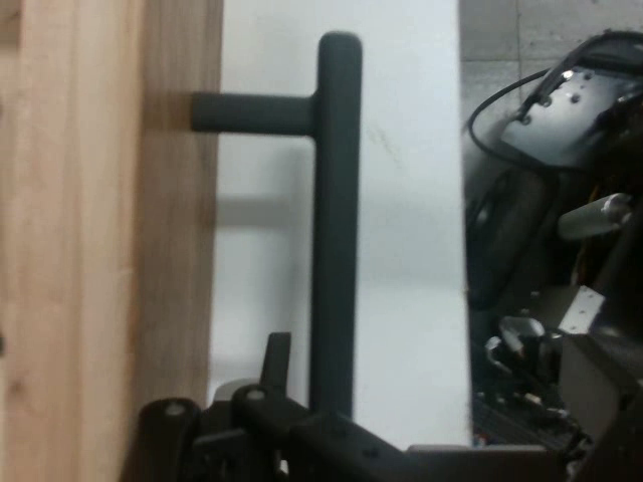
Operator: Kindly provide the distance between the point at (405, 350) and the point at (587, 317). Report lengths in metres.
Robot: 0.343 metres
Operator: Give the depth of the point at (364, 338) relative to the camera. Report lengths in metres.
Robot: 0.271 metres
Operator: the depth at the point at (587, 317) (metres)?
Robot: 0.549 metres
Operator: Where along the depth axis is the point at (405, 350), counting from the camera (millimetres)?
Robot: 271 millimetres
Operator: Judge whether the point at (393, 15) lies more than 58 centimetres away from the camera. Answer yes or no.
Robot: no
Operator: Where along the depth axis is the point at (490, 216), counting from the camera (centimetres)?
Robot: 74.6 centimetres
